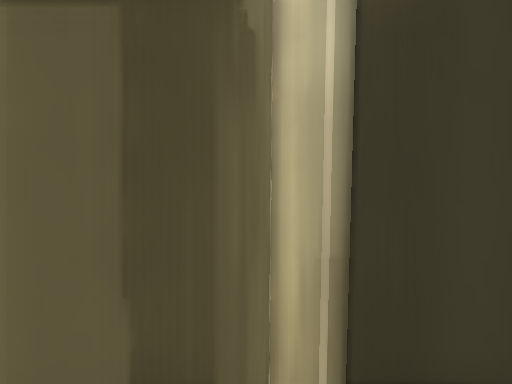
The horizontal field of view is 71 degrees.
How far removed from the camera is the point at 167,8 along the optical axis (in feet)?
0.344

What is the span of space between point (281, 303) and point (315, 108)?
255 mm

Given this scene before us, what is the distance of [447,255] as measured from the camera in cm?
14.8

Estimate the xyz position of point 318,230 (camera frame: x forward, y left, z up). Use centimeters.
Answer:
(45.7, -8.0, -4.9)

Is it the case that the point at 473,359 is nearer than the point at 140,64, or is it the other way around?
the point at 140,64

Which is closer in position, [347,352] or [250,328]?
[250,328]

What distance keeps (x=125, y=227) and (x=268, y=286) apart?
14.84 inches

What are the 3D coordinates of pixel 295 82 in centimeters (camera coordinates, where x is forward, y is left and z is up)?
(44.6, -4.9, 13.6)

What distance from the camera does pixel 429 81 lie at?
173 mm

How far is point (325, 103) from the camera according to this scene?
44.3cm

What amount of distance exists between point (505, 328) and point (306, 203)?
352 millimetres

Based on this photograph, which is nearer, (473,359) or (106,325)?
(106,325)

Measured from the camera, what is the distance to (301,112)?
448 millimetres

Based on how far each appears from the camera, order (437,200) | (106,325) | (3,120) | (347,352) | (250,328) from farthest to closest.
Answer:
(347,352), (250,328), (437,200), (106,325), (3,120)

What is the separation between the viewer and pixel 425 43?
0.590 ft

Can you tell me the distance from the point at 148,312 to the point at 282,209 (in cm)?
37.1

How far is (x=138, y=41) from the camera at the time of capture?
0.087m

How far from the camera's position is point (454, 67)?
0.144 meters

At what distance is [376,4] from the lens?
1.009 feet

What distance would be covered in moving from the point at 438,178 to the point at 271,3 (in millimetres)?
340

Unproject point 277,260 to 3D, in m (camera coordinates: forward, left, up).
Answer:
(0.467, -0.028, -0.089)

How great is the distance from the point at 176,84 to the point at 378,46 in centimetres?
23.8

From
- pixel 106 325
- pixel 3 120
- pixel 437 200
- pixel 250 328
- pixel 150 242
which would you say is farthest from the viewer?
pixel 250 328
